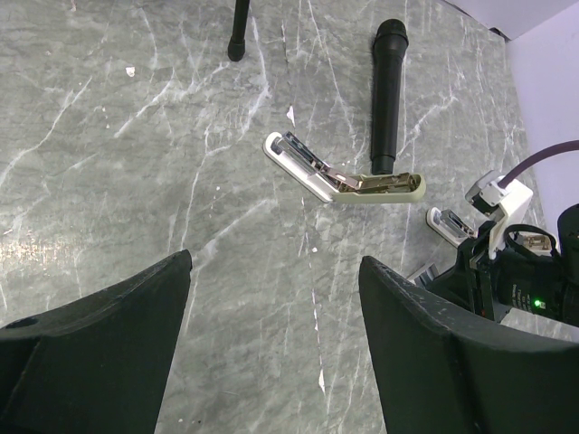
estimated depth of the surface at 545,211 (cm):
72.8
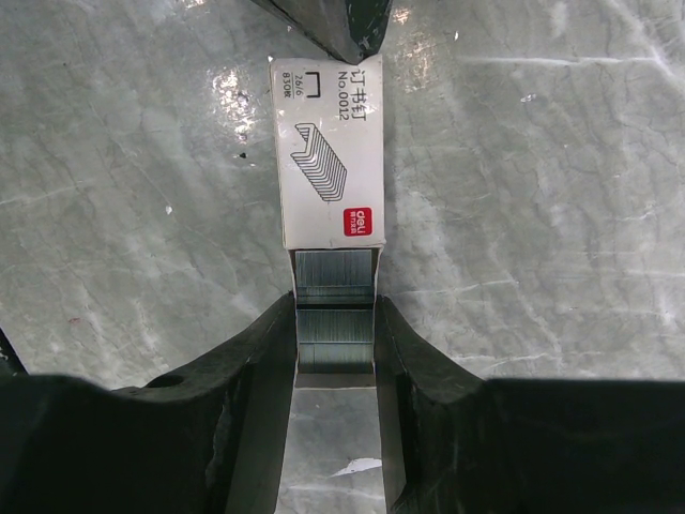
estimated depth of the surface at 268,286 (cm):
15.1
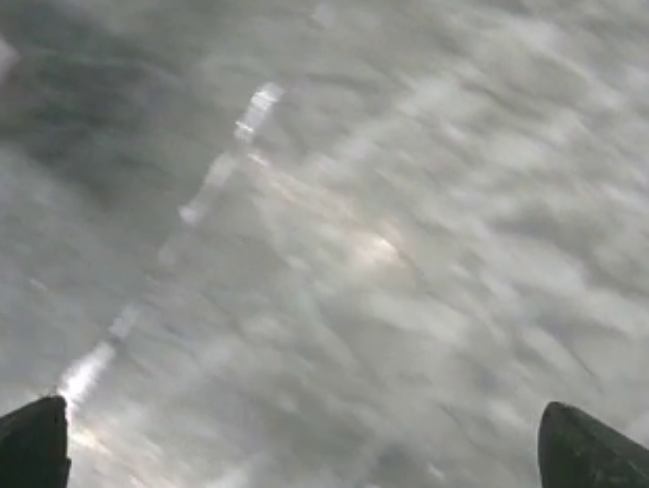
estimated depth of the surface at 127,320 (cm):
22.6
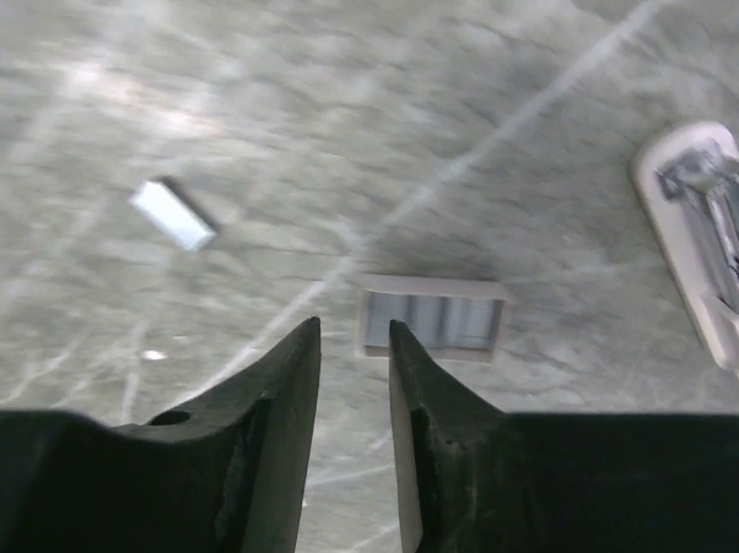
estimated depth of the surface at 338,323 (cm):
19.4
